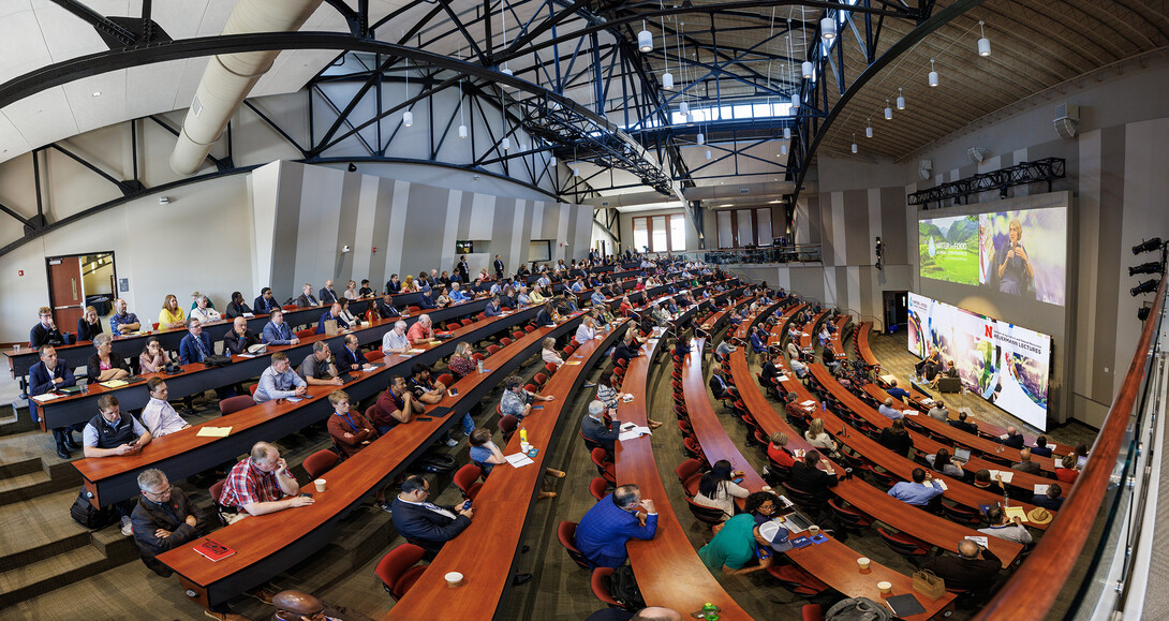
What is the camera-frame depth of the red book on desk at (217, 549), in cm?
358.4
